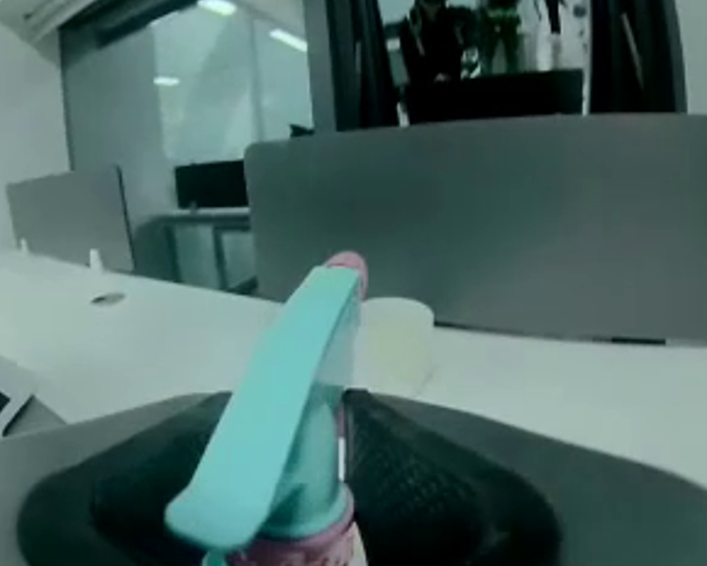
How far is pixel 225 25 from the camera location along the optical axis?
40.97 inches

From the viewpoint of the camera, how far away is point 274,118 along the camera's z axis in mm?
1153

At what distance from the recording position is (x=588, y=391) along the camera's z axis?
1.104ft

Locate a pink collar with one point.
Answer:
(296, 564)

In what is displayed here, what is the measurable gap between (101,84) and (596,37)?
1.894 m

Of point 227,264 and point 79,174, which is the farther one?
point 227,264

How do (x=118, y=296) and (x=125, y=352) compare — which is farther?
(x=118, y=296)

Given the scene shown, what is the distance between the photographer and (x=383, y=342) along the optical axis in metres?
0.329

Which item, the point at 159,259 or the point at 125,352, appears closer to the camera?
the point at 125,352

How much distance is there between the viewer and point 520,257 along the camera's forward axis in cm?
40.0

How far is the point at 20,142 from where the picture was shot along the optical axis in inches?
43.29

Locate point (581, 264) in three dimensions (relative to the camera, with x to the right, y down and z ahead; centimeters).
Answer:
(24.5, -1.3, 37.8)

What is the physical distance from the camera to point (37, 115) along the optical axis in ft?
3.740

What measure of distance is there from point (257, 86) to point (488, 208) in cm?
104.6

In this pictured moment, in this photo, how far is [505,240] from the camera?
400 mm

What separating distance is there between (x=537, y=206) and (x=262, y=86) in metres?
1.067

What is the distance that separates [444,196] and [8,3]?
1.747 metres

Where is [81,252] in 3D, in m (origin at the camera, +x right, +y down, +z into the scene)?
(-0.683, -0.055, 0.784)
